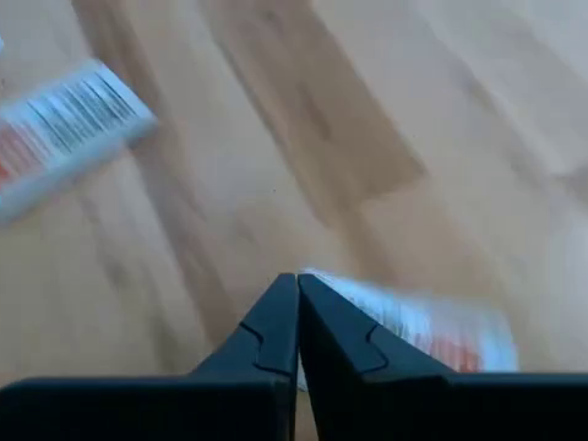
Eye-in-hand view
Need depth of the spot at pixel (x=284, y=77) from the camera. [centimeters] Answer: 14.4 cm
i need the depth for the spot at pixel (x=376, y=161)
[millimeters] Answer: 137 mm
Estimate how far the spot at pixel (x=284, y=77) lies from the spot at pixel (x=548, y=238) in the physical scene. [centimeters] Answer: 10.5 cm
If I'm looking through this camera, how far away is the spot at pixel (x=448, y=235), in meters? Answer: 0.132 m
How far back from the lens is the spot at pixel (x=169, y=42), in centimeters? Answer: 14.0 cm
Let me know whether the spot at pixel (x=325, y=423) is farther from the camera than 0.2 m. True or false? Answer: false
